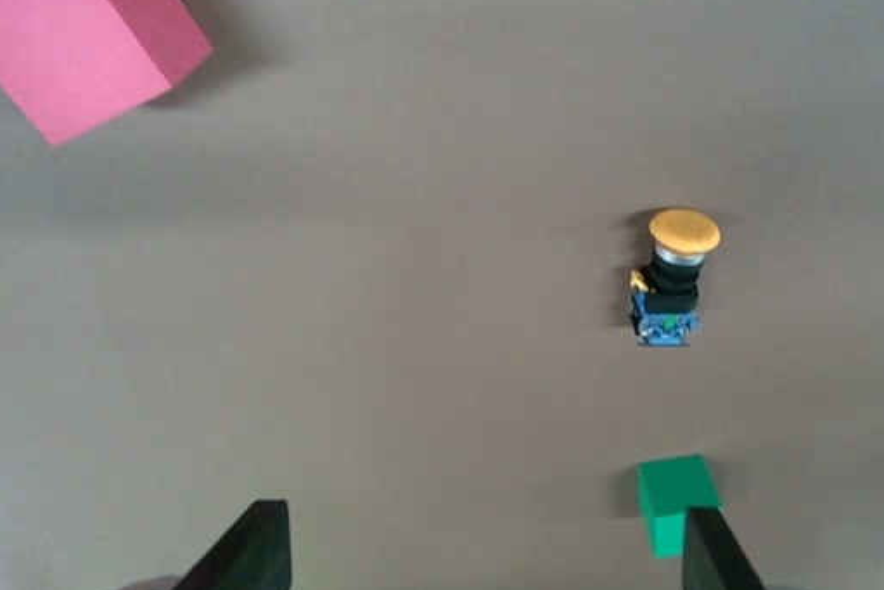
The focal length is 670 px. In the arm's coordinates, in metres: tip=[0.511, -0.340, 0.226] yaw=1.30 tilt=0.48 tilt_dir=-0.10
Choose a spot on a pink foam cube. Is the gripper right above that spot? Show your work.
Pink foam cube: at (83, 32)
Where the gripper would land: (468, 178)
Error right in the picture ~ -0.140 m
Error up in the picture ~ 0.093 m
Picture right, in the arm's axes = (cos(yaw), sin(yaw)) = (cos(1.30), sin(1.30)) = (0.267, 0.964)
Picture up, in the arm's axes = (-sin(yaw), cos(yaw)) = (-0.964, 0.267)
Move = error right * picture right + error up * picture up = -0.140 * (0.267, 0.964) + 0.093 * (-0.964, 0.267) = (-0.127, -0.110) m
New position = tip + move = (0.511, -0.340) + (-0.127, -0.110) = (0.384, -0.450) m
Distance to move = sqrt((-0.127)**2 + (-0.110)**2) = 0.168 m
Lined up (within 0.02 m)? 0.168 >= 0.02, so no
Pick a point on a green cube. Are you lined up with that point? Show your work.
Green cube: at (675, 485)
Where the gripper would land: (468, 178)
Error right in the picture ~ 0.134 m
Error up in the picture ~ -0.240 m
Picture right, in the arm's axes = (cos(yaw), sin(yaw)) = (cos(1.30), sin(1.30)) = (0.267, 0.964)
Picture up, in the arm's axes = (-sin(yaw), cos(yaw)) = (-0.964, 0.267)
Move = error right * picture right + error up * picture up = 0.134 * (0.267, 0.964) + (-0.240) * (-0.964, 0.267) = (0.267, 0.065) m
New position = tip + move = (0.511, -0.340) + (0.267, 0.065) = (0.778, -0.275) m
Distance to move = sqrt(0.267**2 + 0.065**2) = 0.275 m
Lined up (within 0.02 m)? 0.275 >= 0.02, so no
